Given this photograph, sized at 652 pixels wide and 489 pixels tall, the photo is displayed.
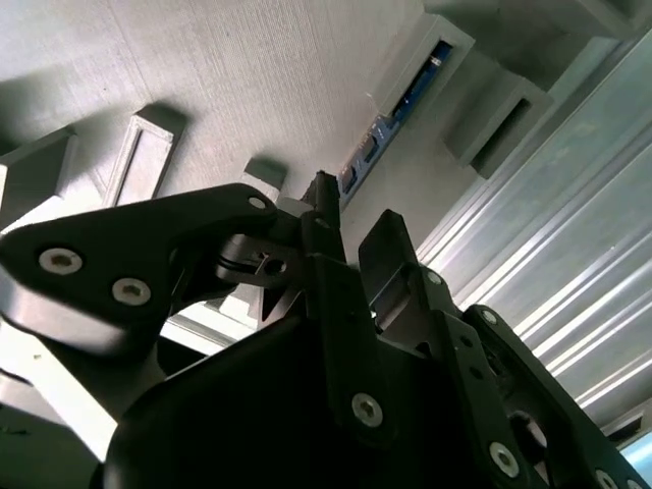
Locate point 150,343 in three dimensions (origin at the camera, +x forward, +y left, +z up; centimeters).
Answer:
(7.1, 3.1, -1.8)

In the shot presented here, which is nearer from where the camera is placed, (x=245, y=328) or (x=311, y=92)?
(x=311, y=92)

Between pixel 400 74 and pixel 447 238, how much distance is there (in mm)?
91

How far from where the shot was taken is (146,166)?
0.17 meters

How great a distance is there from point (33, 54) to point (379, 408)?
17.9 cm

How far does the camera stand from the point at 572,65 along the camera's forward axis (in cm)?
15.6

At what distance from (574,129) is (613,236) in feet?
0.21

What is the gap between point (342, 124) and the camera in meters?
0.17

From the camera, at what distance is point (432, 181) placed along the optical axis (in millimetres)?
178

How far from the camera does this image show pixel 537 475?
7.2cm

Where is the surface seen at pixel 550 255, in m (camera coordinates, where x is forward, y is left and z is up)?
(0.204, -0.115, -0.007)

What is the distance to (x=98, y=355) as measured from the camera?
6.7 centimetres

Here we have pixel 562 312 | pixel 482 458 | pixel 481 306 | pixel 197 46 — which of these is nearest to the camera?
pixel 482 458

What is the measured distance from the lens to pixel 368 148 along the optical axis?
0.16 metres

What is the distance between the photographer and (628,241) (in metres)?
0.20

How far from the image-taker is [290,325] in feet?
0.28

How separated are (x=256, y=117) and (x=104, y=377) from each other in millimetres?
123

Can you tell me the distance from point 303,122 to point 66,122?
0.10 metres

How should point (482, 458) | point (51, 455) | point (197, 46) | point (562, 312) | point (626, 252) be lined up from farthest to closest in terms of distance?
1. point (51, 455)
2. point (562, 312)
3. point (626, 252)
4. point (197, 46)
5. point (482, 458)

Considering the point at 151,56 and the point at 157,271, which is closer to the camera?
the point at 157,271

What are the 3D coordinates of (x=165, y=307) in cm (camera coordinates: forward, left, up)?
(7.1, 2.8, -1.2)

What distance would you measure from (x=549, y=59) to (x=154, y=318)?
0.16 meters

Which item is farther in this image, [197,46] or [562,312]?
[562,312]
